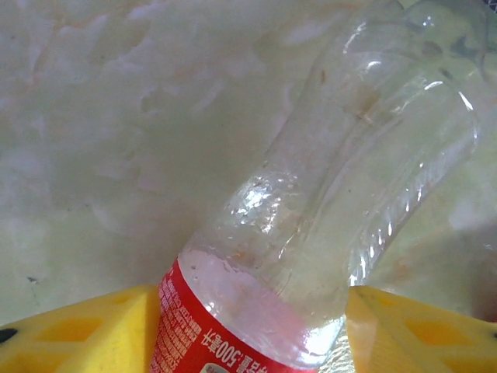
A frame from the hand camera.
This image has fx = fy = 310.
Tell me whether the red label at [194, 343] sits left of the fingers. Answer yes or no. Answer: yes
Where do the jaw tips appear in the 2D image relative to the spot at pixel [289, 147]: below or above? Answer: below
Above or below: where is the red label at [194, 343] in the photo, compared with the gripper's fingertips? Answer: below
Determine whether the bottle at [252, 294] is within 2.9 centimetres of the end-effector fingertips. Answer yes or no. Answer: yes
